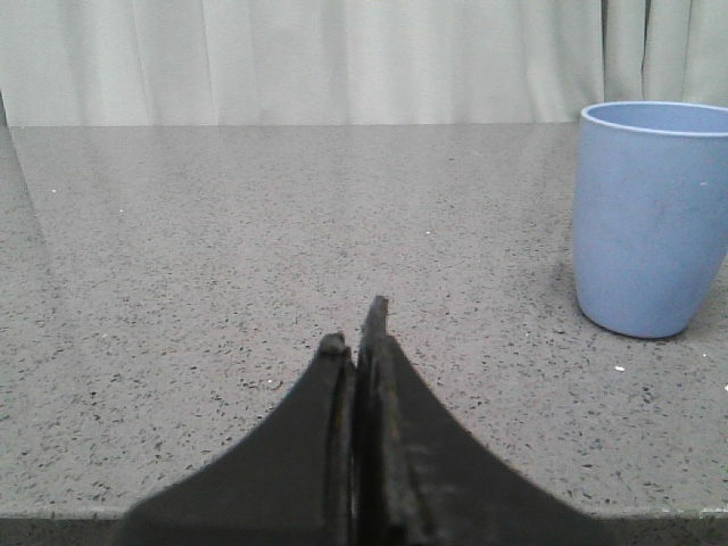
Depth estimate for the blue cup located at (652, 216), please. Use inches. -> The blue cup located at (652, 216) sits about 9.8 in away.
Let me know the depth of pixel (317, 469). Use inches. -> Approximately 2.7 in.
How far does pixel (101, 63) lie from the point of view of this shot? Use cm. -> I'd say 73.8 cm.
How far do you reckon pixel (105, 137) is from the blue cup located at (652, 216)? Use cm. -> I'd say 67.2 cm.
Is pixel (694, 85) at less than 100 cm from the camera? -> yep
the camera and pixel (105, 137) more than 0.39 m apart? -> yep
